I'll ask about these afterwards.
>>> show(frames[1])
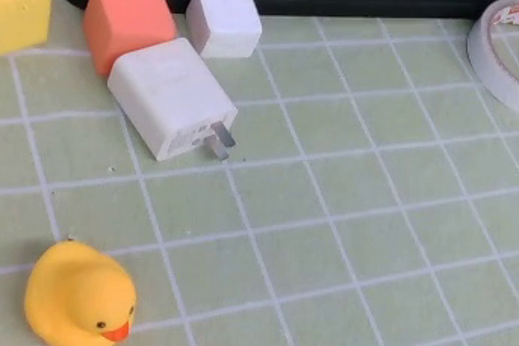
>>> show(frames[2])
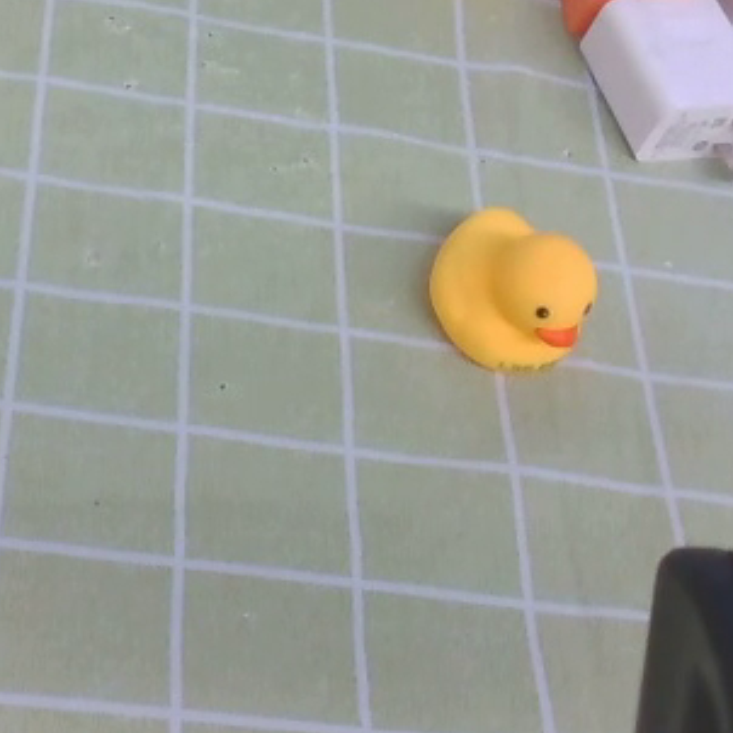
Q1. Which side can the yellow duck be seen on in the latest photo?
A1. right

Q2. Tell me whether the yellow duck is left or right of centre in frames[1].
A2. left

